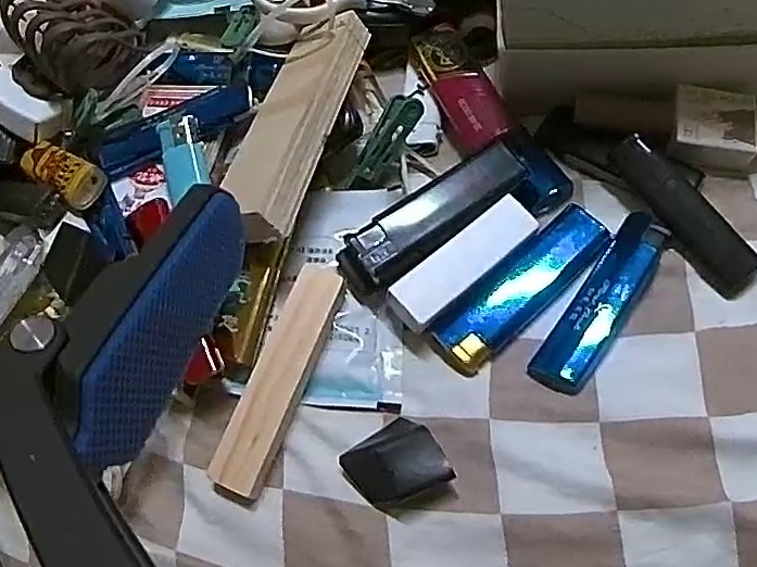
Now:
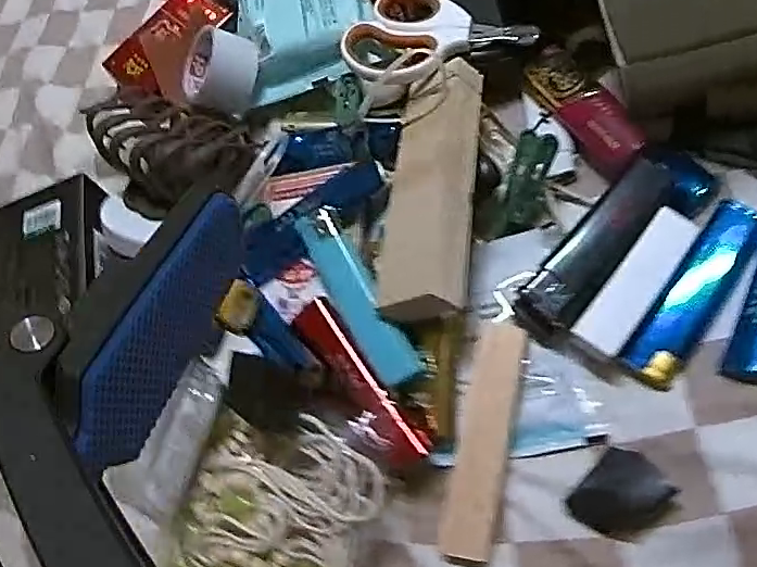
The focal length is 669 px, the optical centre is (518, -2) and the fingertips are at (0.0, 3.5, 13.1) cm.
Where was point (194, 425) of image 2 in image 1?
[9, 287]
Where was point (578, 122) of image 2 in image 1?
[449, 98]
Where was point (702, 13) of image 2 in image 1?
[587, 13]
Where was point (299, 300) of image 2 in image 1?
[142, 200]
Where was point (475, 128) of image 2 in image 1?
[349, 79]
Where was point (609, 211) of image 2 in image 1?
[455, 186]
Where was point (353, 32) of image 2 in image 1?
out of view
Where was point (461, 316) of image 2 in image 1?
[285, 249]
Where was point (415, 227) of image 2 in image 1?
[264, 151]
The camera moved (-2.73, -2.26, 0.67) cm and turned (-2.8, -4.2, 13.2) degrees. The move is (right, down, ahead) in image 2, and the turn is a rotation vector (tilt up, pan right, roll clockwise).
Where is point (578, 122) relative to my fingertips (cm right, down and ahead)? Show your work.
Match in image 1: (449, 98)
Lens distortion: small
Without the rotation = (449, 98) rotated by (2.8, 4.2, -13.2) degrees = (519, 72)
Parallax in x = 519 − 578 = -59 px
Pixels from centre = 519 − 518 = 1 px
Depth = (focal length × move right − pixels from centre × move ahead) ÷ parallax = (669 × (-2.73) − 1 × 0.67) ÷ (-59) = (-1826.37 − 0.67) ÷ (-59) = -1827.04 ÷ (-59) = 31.0 cm
Right of the camera = (x − centre x) × depth ÷ focal length = (578 − 518) × 31.0 ÷ 669 = 2.8 cm
Down from the camera = (y − centre y) × depth ÷ focal length = (122 − (-2)) × 31.0 ÷ 669 = 5.7 cm
Offset = (right, down, depth) − fingertips = (2.8, 5.7, 31.0) − (0.0, 3.5, 13.1) = (2.8, 2.2, 17.9) cm
If I closed now, would that point be between the fingertips? no
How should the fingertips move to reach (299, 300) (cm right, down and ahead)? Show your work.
Match in image 1: (142, 200)
Lens distortion: too large to triangulate
Depth ≈ 26.4 cm
Right of the camera ≈ -9.7 cm
Down from the camera ≈ 13.4 cm
Offset = (right, down, depth) − fingertips = (-9.7, 13.4, 26.4) − (0.0, 3.5, 13.1) = (-9.7, 9.9, 13.3) cm
If I closed now, would that point be between the fingertips? no
